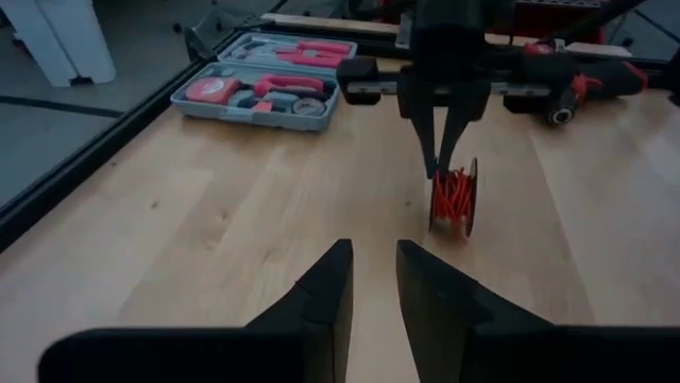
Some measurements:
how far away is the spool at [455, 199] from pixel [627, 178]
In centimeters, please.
Roughly 24.9 centimetres.
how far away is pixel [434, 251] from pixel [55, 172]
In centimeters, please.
Roughly 36.7 centimetres.
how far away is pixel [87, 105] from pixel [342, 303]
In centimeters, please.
Roughly 244.7 centimetres.
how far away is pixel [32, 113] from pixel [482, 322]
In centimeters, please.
Roughly 256.3 centimetres.
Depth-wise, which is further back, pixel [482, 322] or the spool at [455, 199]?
It's the spool at [455, 199].
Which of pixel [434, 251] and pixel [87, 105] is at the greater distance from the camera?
Pixel [87, 105] is further away.
